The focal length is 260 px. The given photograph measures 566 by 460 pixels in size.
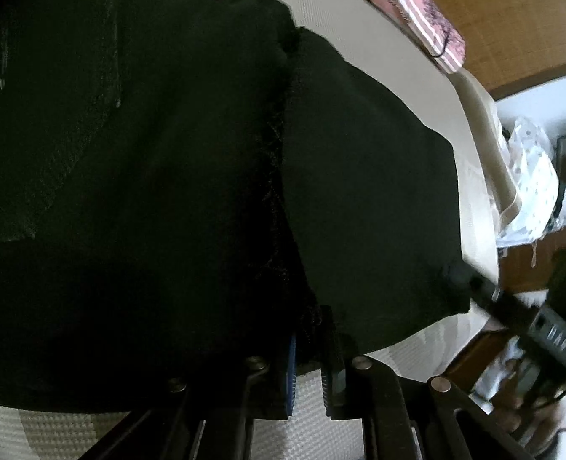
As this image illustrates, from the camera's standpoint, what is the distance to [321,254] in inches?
5.72

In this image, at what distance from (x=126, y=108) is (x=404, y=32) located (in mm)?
528

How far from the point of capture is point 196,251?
0.354 feet

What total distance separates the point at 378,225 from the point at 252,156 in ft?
0.336

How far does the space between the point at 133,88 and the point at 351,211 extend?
0.467 feet

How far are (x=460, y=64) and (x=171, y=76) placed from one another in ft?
2.094

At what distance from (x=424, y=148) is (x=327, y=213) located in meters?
0.162

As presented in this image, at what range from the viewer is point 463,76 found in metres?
0.506

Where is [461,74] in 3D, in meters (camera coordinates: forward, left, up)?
(0.506, -0.489, 0.456)

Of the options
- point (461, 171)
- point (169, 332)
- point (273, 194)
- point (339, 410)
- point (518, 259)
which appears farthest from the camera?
point (518, 259)

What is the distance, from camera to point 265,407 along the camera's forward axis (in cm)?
6.7

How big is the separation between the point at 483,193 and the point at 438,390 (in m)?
0.555

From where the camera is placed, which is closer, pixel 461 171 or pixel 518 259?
pixel 461 171

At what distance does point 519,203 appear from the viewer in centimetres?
61.2

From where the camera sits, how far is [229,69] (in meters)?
0.117

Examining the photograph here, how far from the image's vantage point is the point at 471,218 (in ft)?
1.131

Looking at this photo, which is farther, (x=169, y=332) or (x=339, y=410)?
(x=169, y=332)

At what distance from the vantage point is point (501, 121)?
0.746 m

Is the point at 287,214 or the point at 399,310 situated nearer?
the point at 287,214

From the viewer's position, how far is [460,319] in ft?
0.825

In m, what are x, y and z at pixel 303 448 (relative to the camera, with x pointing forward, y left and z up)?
(0.115, -0.009, -0.132)

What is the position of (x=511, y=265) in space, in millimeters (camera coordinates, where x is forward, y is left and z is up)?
(2204, -2738, -387)

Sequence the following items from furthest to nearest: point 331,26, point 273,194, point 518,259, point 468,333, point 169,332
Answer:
point 518,259, point 468,333, point 331,26, point 273,194, point 169,332
